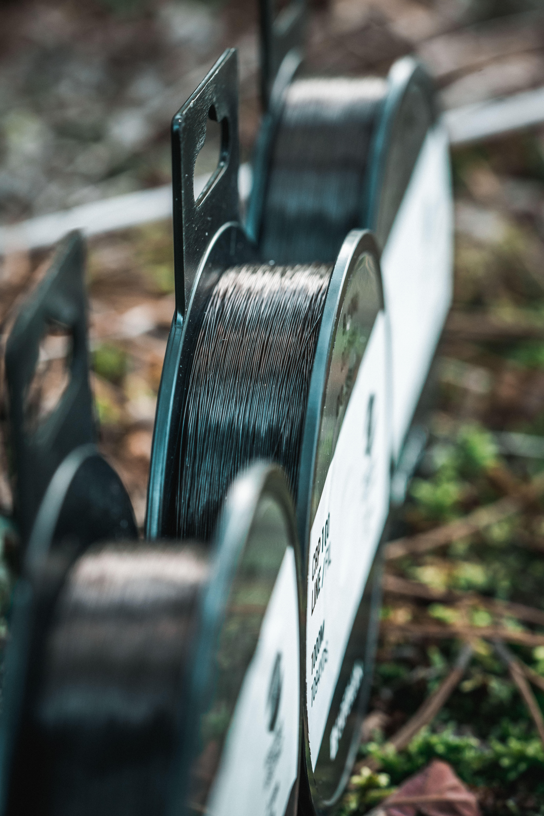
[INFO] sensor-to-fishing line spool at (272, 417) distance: 0.212m
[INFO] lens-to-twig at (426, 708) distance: 0.280m
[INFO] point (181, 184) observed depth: 0.208m
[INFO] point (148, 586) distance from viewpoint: 0.182m
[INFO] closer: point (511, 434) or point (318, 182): point (318, 182)
